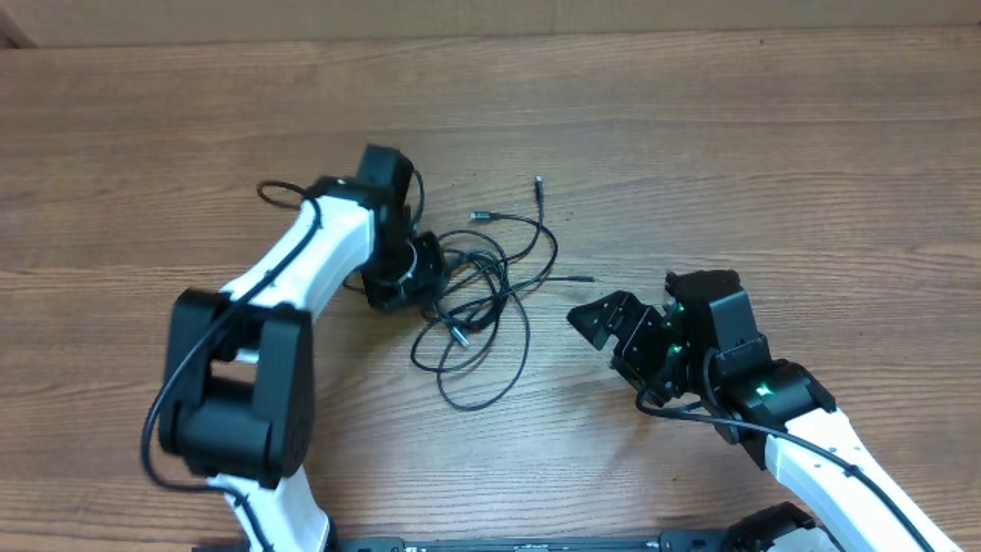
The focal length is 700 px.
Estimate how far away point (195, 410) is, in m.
0.482
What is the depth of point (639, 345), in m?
0.718
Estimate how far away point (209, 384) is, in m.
0.498
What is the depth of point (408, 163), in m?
0.767
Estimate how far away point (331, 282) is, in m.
0.583
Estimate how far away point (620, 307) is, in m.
0.724
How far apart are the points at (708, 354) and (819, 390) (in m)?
0.111
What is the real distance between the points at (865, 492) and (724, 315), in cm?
17.4
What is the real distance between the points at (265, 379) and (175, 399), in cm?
6.7
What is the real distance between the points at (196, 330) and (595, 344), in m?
0.394
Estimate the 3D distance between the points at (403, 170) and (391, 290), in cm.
14.1
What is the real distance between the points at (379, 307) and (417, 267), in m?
0.068
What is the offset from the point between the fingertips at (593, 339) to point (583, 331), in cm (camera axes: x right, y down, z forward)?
-2.2, -1.4, -6.9
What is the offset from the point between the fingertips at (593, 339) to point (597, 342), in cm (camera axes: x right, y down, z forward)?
-1.1, -0.6, -9.8
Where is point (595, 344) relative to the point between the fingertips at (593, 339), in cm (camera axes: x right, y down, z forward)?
-1.3, -0.4, -9.9
